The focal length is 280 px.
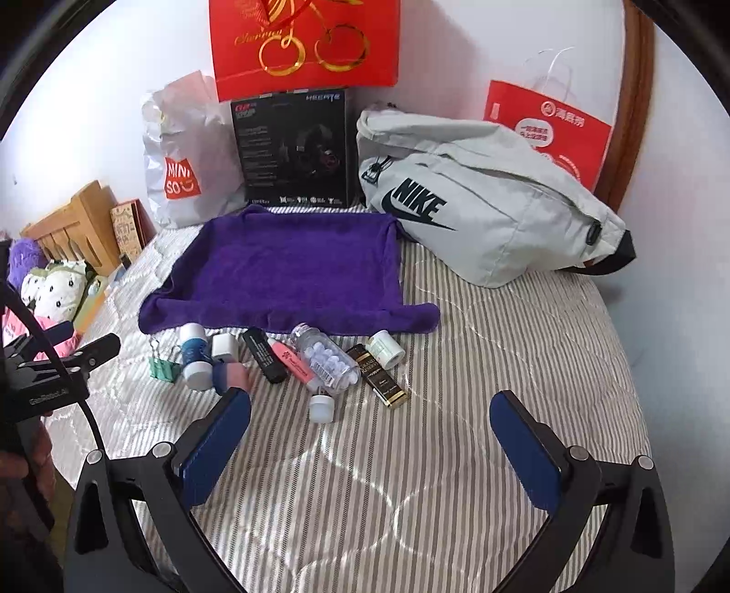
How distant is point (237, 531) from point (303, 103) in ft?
1.857

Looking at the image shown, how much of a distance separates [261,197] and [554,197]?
0.509 metres

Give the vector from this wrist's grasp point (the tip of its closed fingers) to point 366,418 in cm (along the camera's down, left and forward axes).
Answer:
(6.8, 0.6, 12.8)

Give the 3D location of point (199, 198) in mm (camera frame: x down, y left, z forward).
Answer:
(-212, 325, 430)

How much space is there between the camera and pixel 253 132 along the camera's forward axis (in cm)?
39.5

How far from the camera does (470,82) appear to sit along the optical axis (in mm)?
363

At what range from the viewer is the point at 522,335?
12.64 inches

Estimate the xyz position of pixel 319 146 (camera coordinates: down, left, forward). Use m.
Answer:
(-0.282, 0.089, 0.418)

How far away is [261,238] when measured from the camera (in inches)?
17.29

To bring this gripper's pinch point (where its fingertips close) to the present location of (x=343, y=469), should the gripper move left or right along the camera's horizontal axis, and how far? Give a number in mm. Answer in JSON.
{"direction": "left", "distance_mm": 26}

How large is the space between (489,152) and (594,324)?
11.83 inches

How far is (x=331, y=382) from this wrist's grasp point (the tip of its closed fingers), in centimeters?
13.4

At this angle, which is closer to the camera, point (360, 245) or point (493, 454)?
point (493, 454)

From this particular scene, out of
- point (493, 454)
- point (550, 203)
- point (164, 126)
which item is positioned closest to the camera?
point (493, 454)

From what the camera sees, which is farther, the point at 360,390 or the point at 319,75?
the point at 319,75

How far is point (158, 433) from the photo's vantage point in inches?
8.82

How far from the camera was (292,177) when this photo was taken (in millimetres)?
468

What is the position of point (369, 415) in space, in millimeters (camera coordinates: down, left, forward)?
(102, 1, 259)

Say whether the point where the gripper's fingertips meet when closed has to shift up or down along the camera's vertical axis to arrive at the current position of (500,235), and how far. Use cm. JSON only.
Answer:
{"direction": "up", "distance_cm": 12.6}

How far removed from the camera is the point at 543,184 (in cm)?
24.0

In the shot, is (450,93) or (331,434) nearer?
(331,434)

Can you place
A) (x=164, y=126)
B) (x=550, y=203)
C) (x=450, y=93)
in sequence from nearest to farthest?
1. (x=550, y=203)
2. (x=164, y=126)
3. (x=450, y=93)

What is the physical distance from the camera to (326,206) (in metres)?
0.514

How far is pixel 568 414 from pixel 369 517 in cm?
24.0

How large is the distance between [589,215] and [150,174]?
0.748m

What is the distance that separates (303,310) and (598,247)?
0.396 m

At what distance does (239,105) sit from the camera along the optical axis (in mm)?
352
